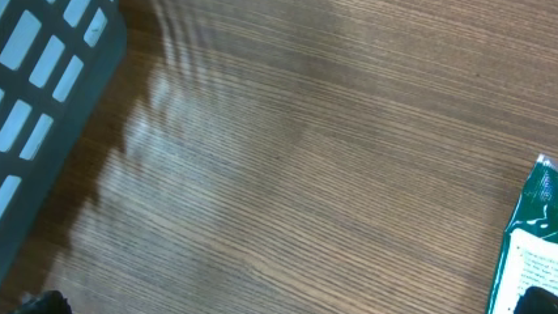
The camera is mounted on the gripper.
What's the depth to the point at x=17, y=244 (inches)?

10.6 in

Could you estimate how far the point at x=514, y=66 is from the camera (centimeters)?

27.1 cm

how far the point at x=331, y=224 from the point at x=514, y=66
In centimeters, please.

15.9 cm

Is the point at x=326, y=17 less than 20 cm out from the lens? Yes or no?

no

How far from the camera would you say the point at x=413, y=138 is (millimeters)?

266 mm

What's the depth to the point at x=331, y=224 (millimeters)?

258 mm

